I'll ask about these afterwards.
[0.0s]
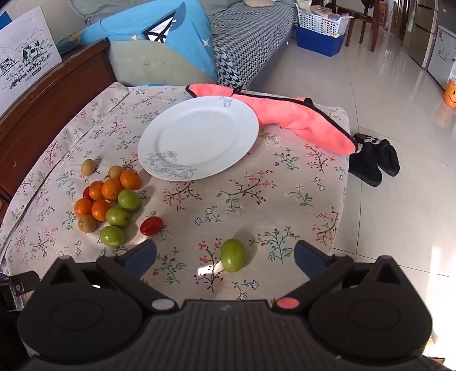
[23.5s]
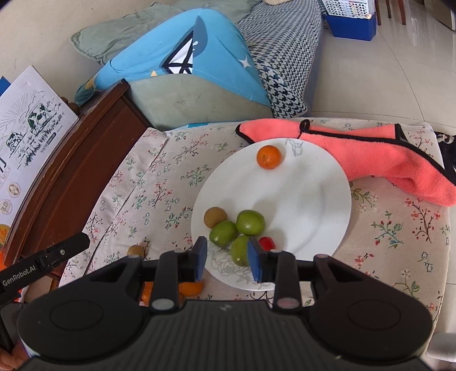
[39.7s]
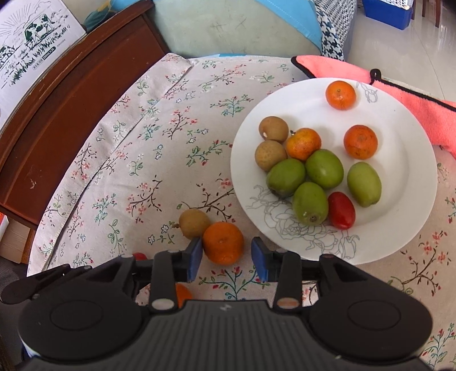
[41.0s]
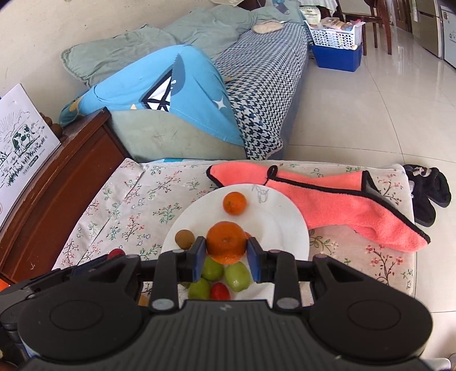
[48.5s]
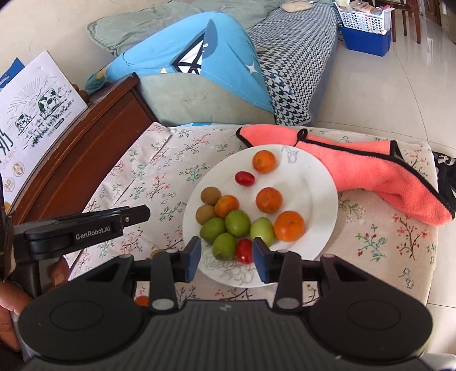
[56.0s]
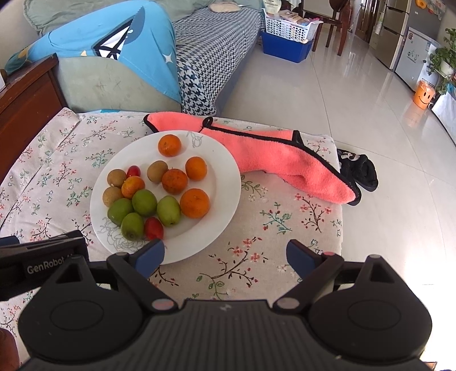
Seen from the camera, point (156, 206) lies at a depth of 9 inches.
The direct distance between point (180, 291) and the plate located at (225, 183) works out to 5 inches.
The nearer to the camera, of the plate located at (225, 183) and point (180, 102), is the plate located at (225, 183).
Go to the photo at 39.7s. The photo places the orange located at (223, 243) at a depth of 5 inches.
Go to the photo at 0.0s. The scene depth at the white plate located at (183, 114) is 15 inches.
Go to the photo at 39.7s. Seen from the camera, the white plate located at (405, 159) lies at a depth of 6 inches.
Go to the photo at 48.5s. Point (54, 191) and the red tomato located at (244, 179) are 15 inches apart.
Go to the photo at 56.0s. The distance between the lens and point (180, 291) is 8 inches.
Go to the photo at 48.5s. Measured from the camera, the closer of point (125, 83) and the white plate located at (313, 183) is the white plate located at (313, 183).
